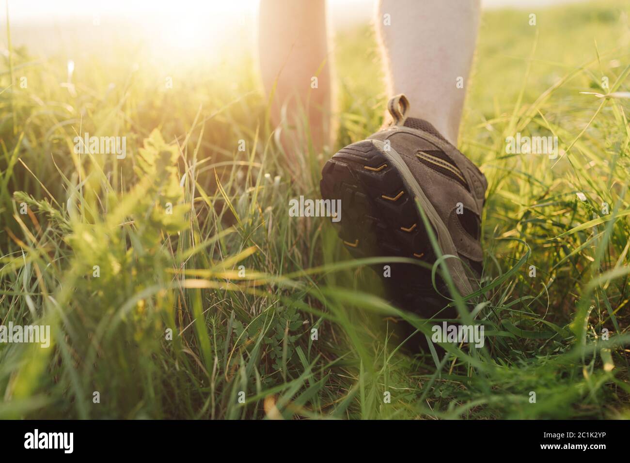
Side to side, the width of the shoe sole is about 11 centimeters.
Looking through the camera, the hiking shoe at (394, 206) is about 77 centimeters away.
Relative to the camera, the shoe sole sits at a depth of 77 centimeters.
